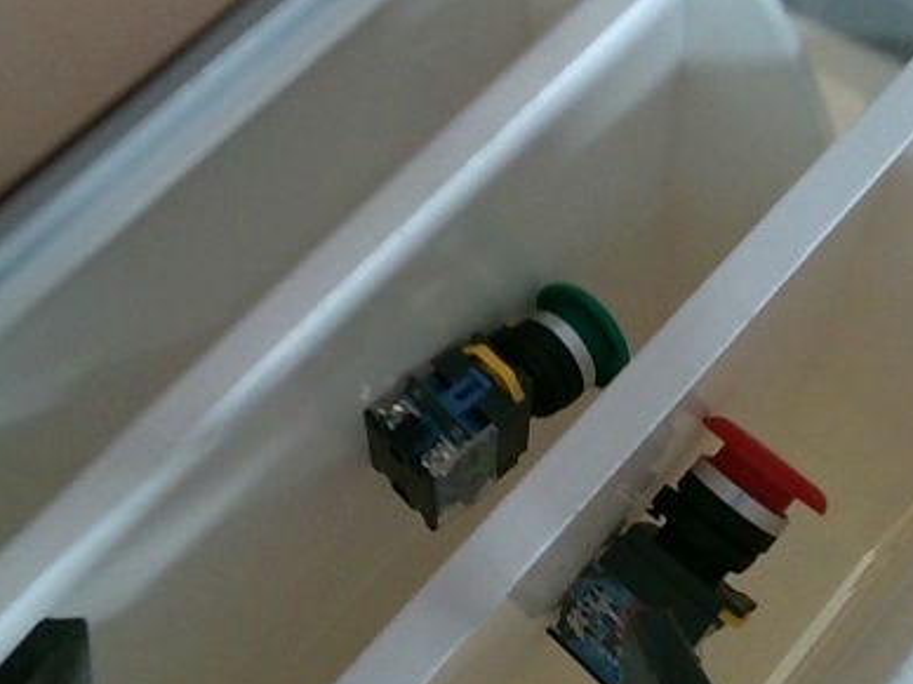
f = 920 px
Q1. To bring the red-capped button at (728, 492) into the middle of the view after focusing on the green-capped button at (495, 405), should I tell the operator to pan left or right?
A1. right

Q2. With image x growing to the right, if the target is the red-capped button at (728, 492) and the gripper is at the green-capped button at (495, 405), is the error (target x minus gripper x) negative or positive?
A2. positive

